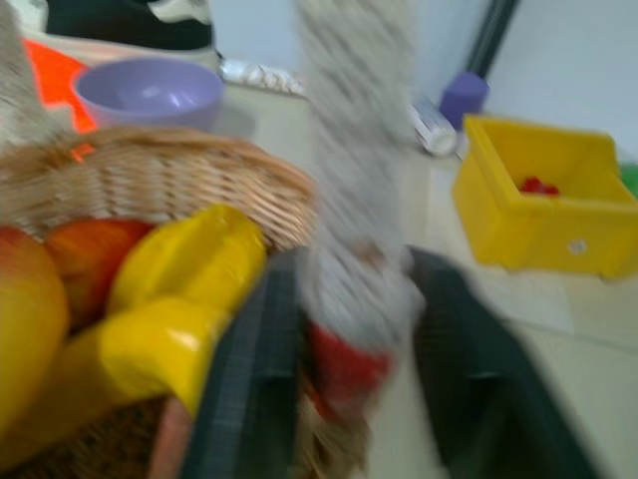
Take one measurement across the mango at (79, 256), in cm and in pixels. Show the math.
Physical size ≈ 3.9 cm
Edges: (46, 237), (114, 277)
Size in pixels = √((114 - 46)² + (277 - 237)²) = 79 px
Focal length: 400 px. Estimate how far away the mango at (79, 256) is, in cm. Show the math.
Depth = focal length × physical size / size in pixels = 400 × 3.9 / 79 = 19.7 cm
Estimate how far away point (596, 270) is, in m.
0.347
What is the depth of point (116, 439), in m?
0.182
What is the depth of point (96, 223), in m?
0.213
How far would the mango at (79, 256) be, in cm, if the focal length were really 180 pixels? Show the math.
Depth = focal length × physical size / size in pixels = 180 × 3.9 / 79 = 8.9 cm
